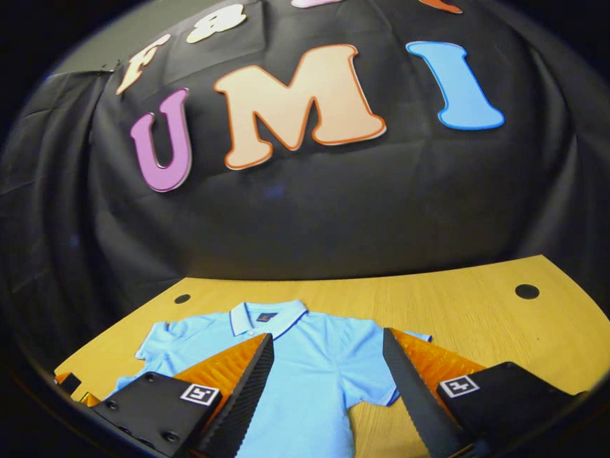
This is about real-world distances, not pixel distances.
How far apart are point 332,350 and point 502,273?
428 mm

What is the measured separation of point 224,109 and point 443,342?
0.693m

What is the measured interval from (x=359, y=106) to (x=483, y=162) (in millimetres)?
302

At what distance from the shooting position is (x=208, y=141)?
0.480 meters

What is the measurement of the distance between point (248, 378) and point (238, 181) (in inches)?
19.16

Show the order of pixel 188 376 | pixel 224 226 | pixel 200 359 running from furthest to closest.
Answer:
pixel 224 226 > pixel 200 359 > pixel 188 376

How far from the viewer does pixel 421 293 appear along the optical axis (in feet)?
1.306

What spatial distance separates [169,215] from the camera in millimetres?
588

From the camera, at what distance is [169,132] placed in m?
0.478

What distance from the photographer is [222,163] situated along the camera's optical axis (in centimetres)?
49.5

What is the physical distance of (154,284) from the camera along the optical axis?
71.9cm

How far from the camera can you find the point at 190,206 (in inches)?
21.96

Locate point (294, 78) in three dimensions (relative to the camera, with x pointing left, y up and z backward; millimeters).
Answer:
(33, 385, -398)

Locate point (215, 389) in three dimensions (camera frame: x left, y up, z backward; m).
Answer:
(0.041, -0.076, -0.066)

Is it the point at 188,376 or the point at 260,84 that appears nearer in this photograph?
the point at 188,376

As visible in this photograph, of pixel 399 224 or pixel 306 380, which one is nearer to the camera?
pixel 306 380

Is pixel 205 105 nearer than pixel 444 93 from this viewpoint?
No

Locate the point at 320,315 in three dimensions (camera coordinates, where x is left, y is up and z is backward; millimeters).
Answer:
(-29, -192, -410)

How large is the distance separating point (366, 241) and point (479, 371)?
43.9 cm

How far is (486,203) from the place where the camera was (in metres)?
0.378

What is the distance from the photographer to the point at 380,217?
460 millimetres

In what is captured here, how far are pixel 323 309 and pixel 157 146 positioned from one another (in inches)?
25.82

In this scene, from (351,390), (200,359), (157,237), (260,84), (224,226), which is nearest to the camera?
(351,390)
